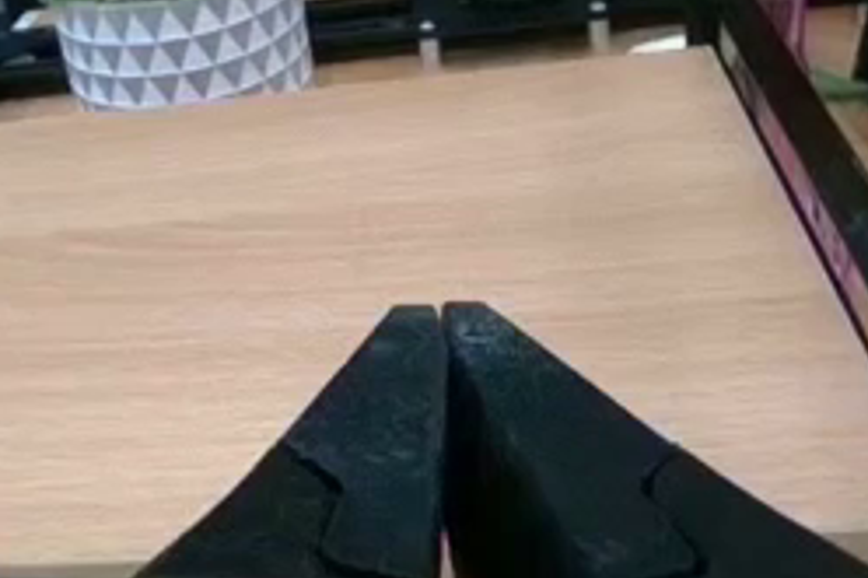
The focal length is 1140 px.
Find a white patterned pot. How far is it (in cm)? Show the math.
Location: (208, 47)
Edge pixels: (59, 43), (301, 5)
Apparent span = √((301 − 59)² + (43 − 5)²) = 245 px
Physical span ≈ 12.7 cm
Distance from the camera = focal length × physical span ÷ apparent span = 1140 × 12.7 ÷ 245 = 59.1 cm
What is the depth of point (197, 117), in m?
0.376
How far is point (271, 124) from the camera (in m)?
0.365
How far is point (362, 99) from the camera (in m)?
0.369
